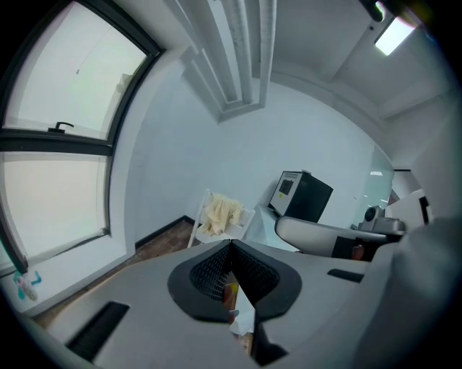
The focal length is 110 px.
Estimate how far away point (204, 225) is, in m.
0.680
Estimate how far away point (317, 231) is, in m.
0.063
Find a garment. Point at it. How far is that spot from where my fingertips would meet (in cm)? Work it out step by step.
Where the fingertips would meet: pixel (237, 235), depth: about 11.0 cm
Garment: pixel (224, 210), depth: about 64.7 cm
Forward = object depth - fingertip depth = 64.7 - 11.0 = 53.7 cm
Right of the fingertips: about -4.5 cm
Down from the fingertips: about 9.9 cm
Distance = sqrt(forward^2 + right^2 + down^2) = sqrt(53.7^2 + (-4.5)^2 + 9.9^2) = 54.8 cm
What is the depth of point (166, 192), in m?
1.027
